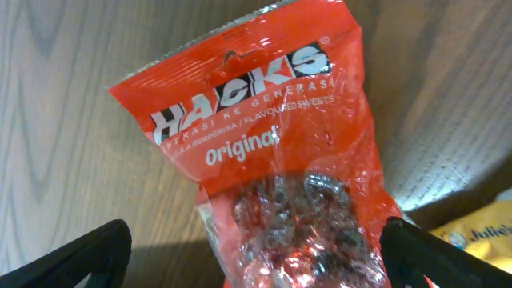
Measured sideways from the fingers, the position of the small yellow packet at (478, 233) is 0.089 m right.
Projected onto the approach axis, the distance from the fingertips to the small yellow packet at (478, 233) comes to 0.006 m.
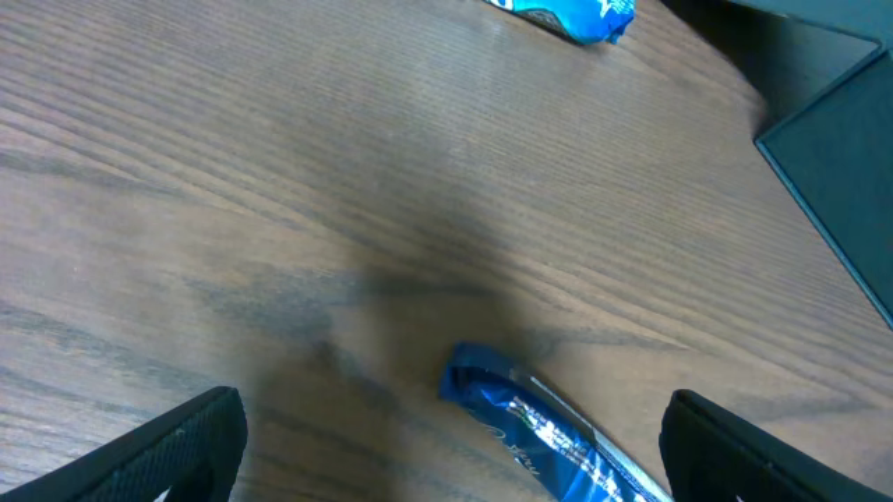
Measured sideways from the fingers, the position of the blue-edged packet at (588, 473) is 0.056 m right.
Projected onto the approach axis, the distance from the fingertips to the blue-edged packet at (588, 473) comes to 0.052 m.
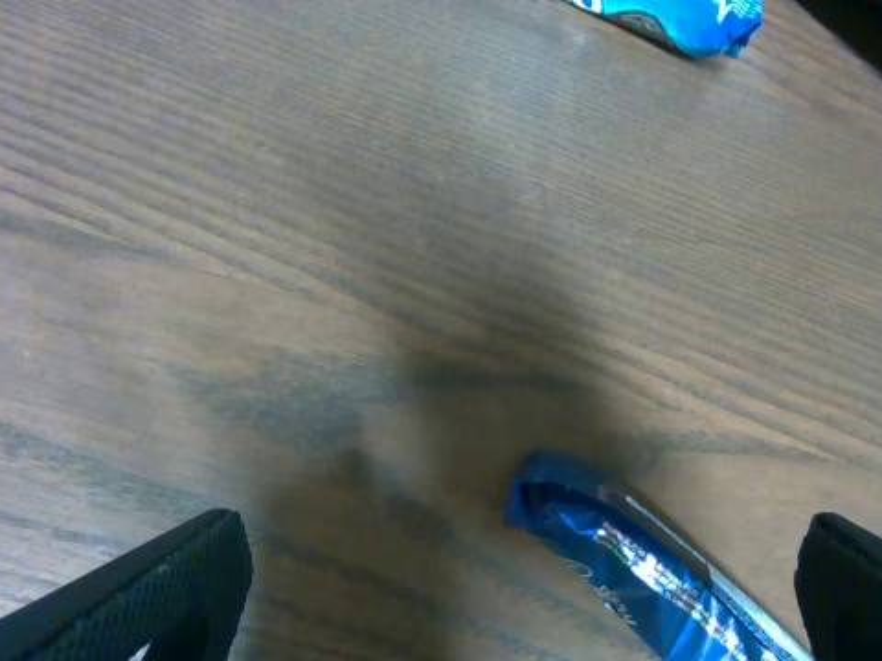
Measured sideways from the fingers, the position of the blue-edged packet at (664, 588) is 0.045 m right.
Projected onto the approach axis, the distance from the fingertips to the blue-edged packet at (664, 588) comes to 0.058 m.
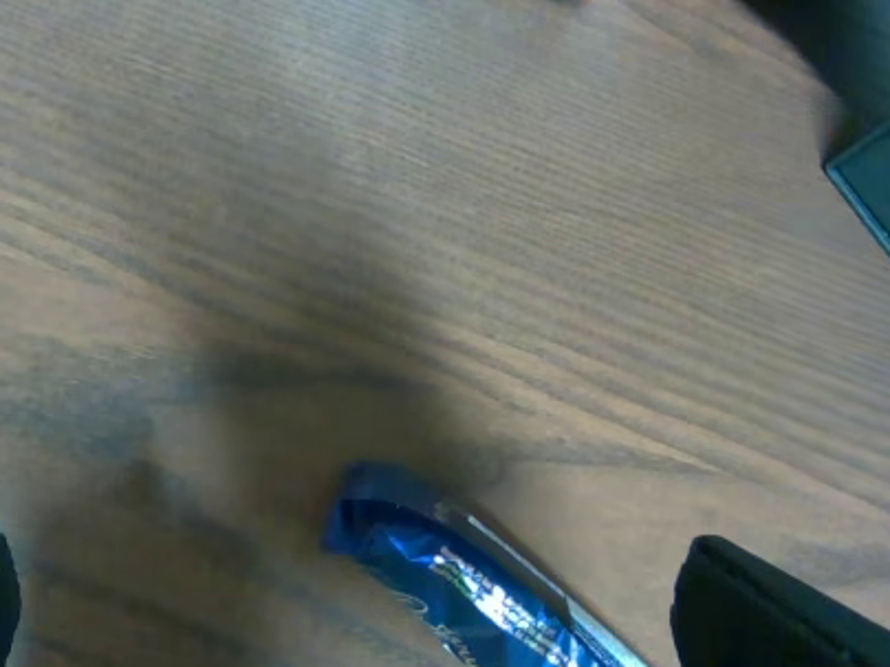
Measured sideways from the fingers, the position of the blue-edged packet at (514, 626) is 0.045 m right.
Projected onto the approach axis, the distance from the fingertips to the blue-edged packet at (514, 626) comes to 0.058 m.
